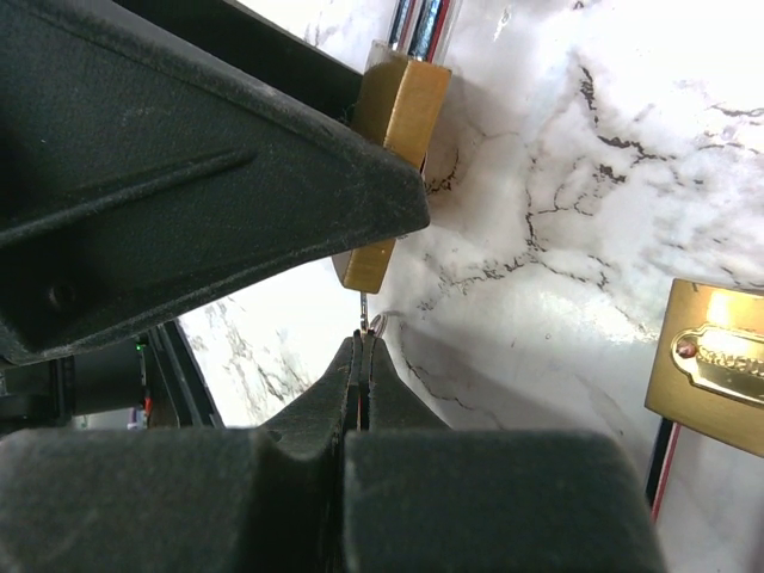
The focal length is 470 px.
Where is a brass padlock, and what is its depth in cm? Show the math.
Pixel: (707, 381)
Edge pixels: (703, 432), (731, 290)
Size in pixels = sqrt((731 - 703)^2 + (432 - 290)^2) = 145 px
Actual size: about 2.5 cm
Depth = focal length * actual size / size in pixels = 470 * 2.5 / 145 = 8.1 cm
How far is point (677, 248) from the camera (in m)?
0.094
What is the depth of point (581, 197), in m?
0.109
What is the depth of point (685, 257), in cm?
9.3
